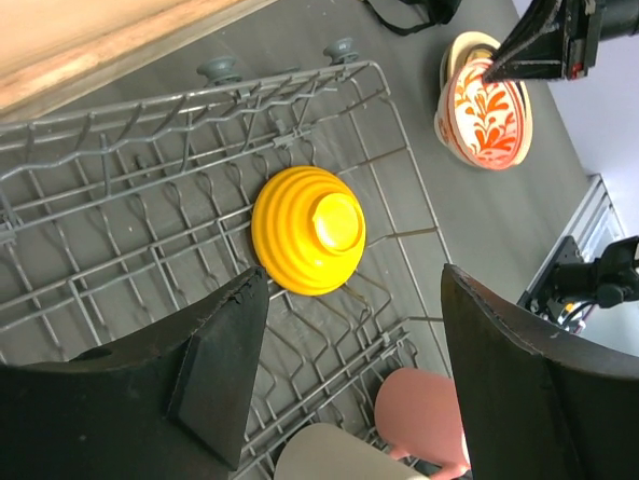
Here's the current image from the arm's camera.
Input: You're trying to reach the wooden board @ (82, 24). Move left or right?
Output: Left.
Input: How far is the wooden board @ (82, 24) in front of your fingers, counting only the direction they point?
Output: 24.0 centimeters.
